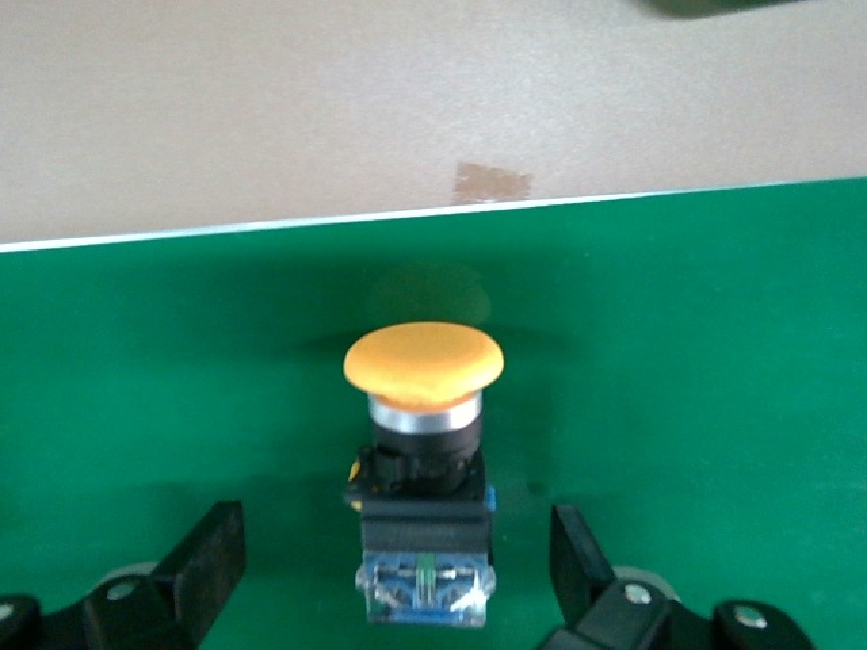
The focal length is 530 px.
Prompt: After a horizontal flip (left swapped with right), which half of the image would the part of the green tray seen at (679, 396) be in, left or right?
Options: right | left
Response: left

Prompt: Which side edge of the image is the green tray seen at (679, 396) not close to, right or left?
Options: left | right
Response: left

